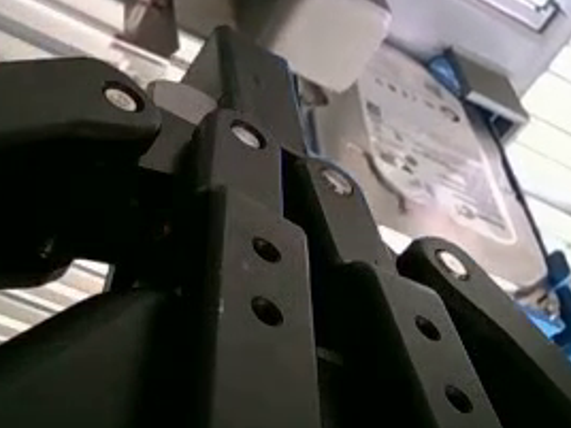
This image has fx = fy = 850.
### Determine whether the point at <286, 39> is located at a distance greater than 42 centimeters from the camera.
no

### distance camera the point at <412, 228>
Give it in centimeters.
27.8 centimeters

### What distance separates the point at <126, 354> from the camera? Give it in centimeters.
7.9 centimeters

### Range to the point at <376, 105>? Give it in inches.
12.9 inches

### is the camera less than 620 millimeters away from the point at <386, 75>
yes

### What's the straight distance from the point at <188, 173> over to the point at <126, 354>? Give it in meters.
0.037 meters

